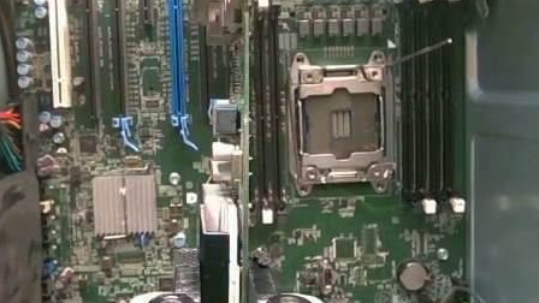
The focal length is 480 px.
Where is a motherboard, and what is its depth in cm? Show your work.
Location: (351, 130)
Edges: (38, 107), (460, 99)
Span in pixels = sqrt((460 - 38)**2 + (107 - 99)**2) = 422 px
Physical span ~ 30.4 cm
Distance = focal length * physical span / span in pixels = 480 * 30.4 / 422 = 34.6 cm
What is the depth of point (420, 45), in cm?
33.8
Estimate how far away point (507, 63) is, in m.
0.298
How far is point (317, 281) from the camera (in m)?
0.347
